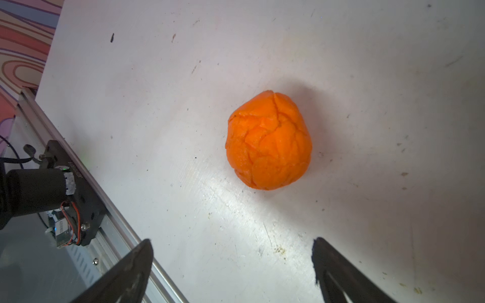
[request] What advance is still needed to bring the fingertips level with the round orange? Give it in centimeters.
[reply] 3.9 cm
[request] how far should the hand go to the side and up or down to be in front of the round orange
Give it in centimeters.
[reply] right: 2.2 cm, up: 4.3 cm
